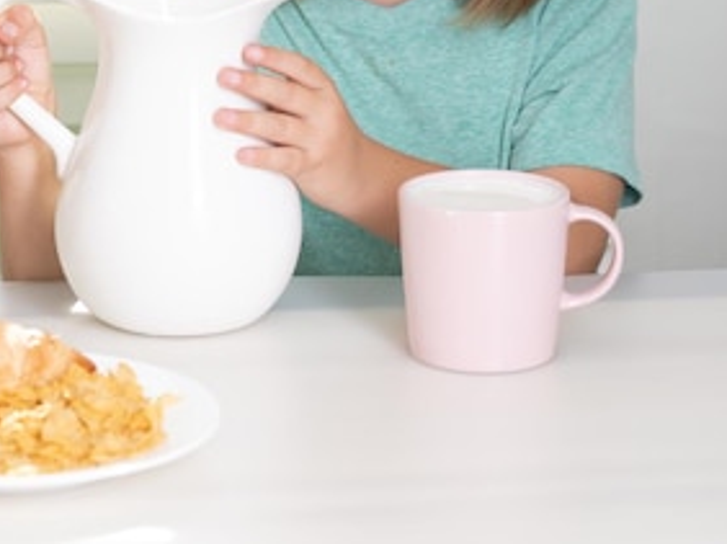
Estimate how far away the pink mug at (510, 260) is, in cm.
189.0
